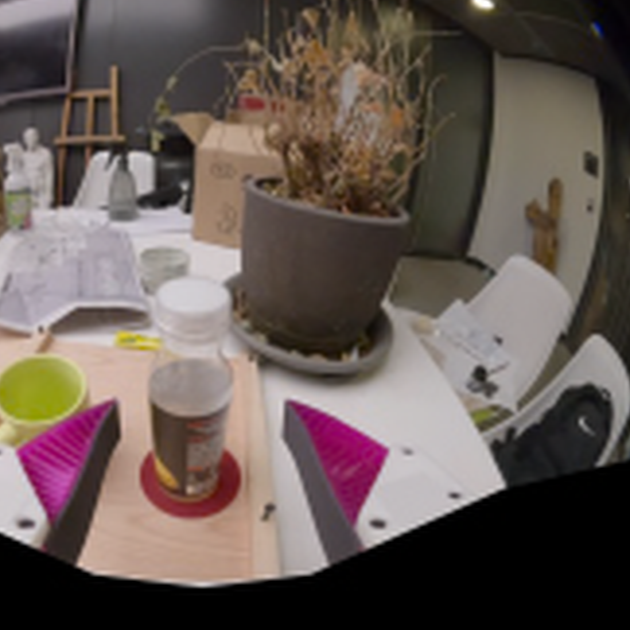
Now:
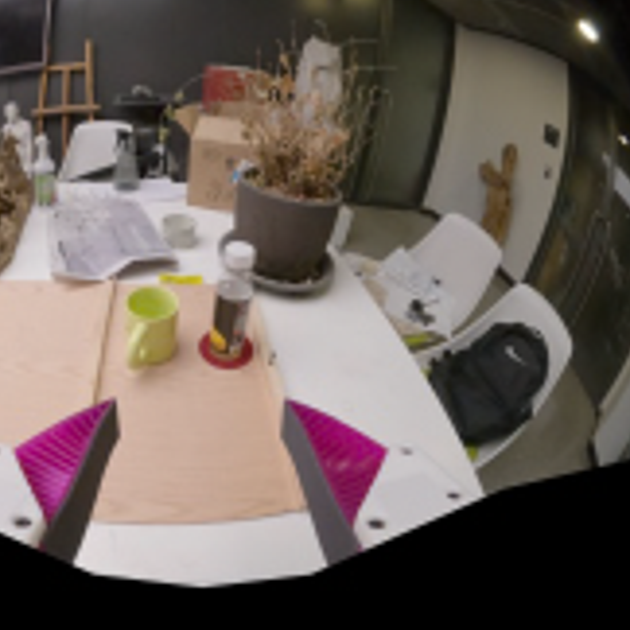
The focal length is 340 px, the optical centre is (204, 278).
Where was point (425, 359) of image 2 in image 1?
[488, 441]
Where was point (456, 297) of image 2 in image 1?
[521, 359]
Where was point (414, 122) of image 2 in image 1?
[459, 163]
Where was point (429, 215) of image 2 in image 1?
[476, 266]
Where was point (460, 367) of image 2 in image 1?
[528, 450]
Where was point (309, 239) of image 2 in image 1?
[356, 283]
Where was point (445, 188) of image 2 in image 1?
[491, 234]
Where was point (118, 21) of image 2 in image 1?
[146, 47]
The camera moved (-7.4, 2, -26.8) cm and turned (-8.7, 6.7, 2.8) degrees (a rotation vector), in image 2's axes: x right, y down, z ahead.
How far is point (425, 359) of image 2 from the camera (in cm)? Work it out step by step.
In image 1: (488, 441)
Lens distortion: too large to triangulate
Depth by eye ≈ 97.1 cm
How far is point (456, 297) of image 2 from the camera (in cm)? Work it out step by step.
In image 1: (521, 359)
Lens distortion: too large to triangulate
Depth by eye ≈ 113.8 cm
